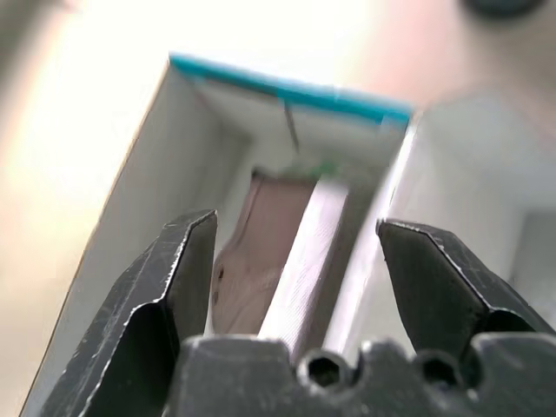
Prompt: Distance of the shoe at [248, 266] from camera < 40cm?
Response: Yes

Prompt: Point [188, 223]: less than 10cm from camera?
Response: Yes

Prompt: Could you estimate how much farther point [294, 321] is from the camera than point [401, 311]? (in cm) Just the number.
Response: 7

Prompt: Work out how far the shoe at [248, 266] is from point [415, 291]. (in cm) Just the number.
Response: 11

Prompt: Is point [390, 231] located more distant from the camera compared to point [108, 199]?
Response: No

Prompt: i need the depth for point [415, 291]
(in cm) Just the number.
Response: 8

